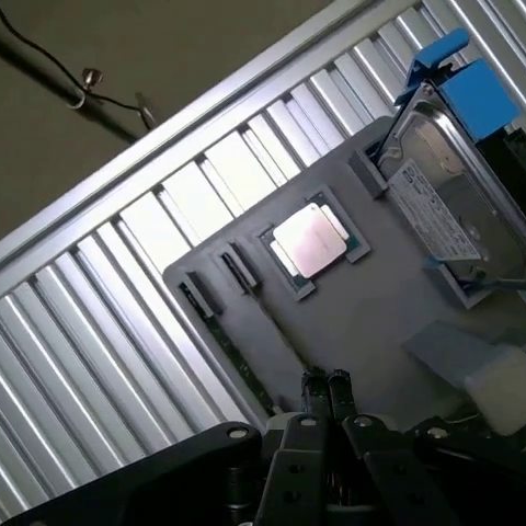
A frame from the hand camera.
The real-world width of the square silver processor chip at (310, 238) is close to 5 cm.
